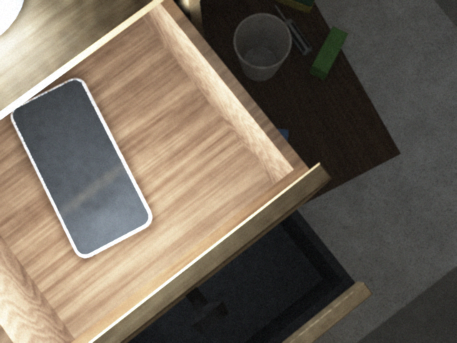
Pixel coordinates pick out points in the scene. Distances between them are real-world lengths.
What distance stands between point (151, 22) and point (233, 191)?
0.155 meters

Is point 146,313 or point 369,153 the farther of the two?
point 369,153

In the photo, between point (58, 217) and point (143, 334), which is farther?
point (143, 334)

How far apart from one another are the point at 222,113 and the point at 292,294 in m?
0.250

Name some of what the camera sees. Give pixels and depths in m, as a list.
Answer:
- cup [261, 45]: 1.039 m
- phone [81, 168]: 0.510 m

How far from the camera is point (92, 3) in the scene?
37.4cm

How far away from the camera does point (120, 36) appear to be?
1.759ft

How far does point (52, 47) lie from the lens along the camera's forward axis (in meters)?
0.370

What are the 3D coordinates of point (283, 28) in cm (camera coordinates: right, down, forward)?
(8.5, -22.0, 95.2)

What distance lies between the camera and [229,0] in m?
1.036

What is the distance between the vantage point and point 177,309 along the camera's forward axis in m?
0.657

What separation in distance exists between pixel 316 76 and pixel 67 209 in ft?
2.070

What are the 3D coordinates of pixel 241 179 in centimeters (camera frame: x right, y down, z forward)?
(1.1, 0.6, 51.6)

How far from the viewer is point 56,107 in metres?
0.518

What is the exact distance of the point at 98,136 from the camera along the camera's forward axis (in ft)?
1.686

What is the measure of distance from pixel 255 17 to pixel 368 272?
1.449 ft

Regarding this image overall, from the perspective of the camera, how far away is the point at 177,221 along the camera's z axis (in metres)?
0.511

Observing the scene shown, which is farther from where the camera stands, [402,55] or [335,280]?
[402,55]
